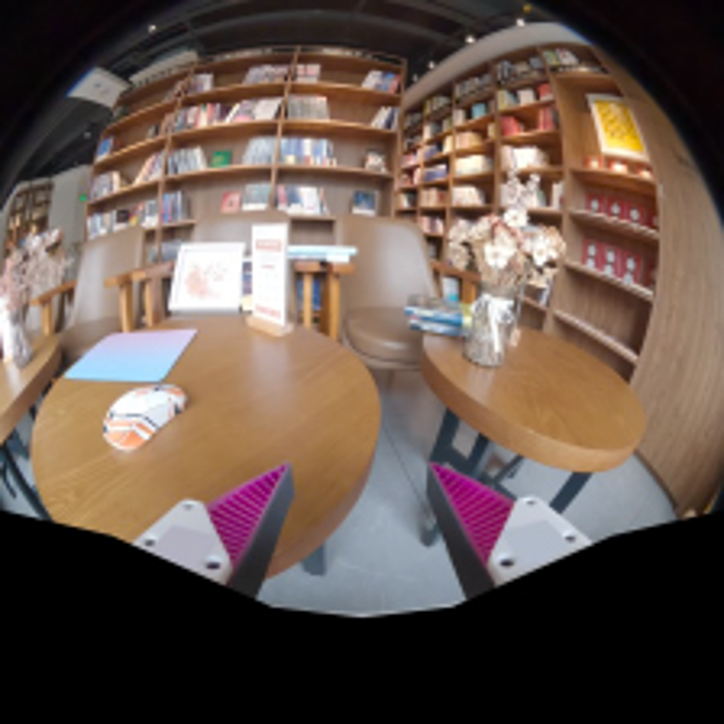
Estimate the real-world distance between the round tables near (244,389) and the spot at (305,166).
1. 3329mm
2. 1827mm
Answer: 2
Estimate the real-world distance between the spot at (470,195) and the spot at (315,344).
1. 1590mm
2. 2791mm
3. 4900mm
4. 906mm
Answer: 2
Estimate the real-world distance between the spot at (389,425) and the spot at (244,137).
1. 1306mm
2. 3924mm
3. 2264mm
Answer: 3
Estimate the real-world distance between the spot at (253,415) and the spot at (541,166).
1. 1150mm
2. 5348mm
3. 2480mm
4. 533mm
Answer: 3
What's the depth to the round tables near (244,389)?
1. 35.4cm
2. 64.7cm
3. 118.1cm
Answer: 1
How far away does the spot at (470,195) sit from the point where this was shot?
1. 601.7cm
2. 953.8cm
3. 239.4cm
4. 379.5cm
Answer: 3
